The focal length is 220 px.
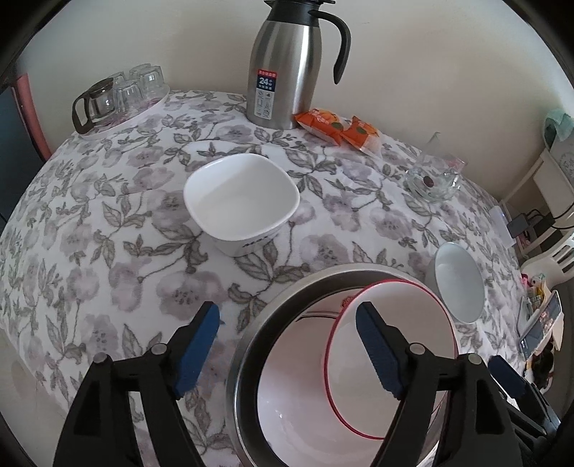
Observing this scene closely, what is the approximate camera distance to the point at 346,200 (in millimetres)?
308

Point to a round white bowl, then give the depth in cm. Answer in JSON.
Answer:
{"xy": [459, 287], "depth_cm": 24.1}

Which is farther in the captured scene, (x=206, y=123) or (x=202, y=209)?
(x=206, y=123)

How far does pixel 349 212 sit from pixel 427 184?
17.1cm

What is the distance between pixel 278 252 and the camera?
0.836ft

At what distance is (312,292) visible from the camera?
173 mm

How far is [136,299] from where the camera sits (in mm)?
199

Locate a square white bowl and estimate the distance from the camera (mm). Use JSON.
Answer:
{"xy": [240, 201], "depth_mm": 275}

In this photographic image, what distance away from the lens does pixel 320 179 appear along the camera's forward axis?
31.7 centimetres

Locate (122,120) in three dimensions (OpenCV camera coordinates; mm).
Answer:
(-368, -285, 332)

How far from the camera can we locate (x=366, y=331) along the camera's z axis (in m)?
0.097

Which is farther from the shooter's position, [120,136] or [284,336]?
[120,136]

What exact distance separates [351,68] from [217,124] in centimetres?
32.1

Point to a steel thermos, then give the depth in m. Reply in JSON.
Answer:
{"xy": [283, 68], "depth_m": 0.272}

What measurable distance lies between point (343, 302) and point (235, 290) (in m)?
0.113

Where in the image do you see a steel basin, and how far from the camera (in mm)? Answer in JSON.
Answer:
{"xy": [273, 305], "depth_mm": 161}

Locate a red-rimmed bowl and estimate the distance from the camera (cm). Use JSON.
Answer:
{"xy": [419, 311], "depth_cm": 14.8}

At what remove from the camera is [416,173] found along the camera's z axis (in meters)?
0.331

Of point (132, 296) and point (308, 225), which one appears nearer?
point (132, 296)

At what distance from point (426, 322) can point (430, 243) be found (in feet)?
0.680

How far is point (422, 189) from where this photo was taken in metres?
0.334

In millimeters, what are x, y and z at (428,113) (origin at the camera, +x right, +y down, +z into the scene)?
(351, -329, 385)
